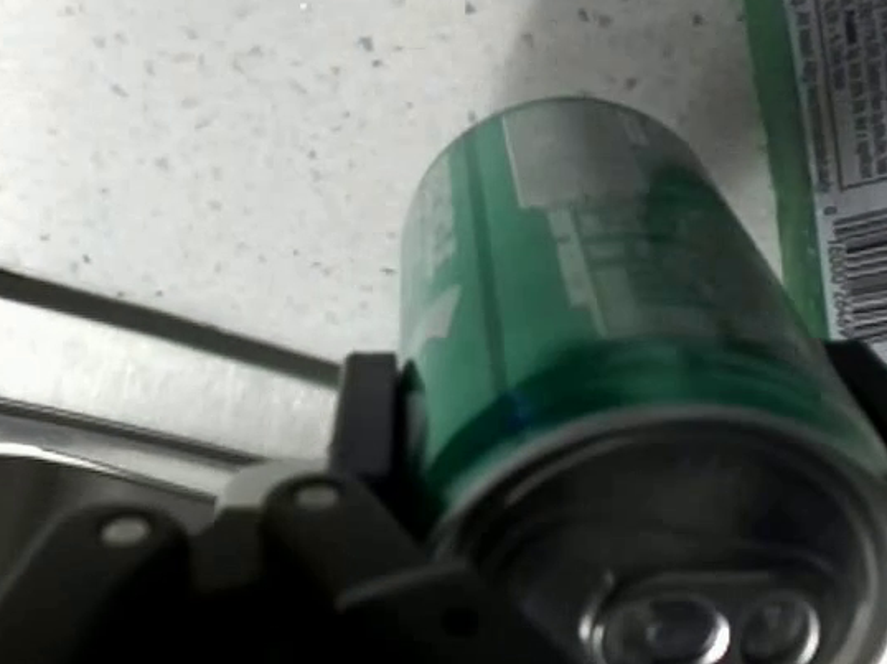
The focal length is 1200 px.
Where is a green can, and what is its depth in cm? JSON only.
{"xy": [647, 452], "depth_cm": 12.5}
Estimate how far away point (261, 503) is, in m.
0.123
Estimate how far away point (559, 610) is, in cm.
13.1
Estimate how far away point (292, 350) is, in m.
0.276
